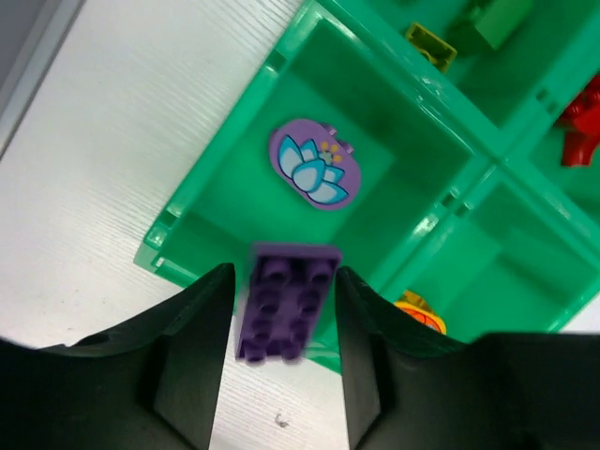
distance from camera to the spot at <282, 209> (cm): 25.9
distance between the spot at <131, 92> and the spot at <22, 241> (cm): 12.8
further back: the spot at <22, 241> or the spot at <278, 344>: spot at <22, 241>
the spot at <369, 346> range from camera (cm): 7.7
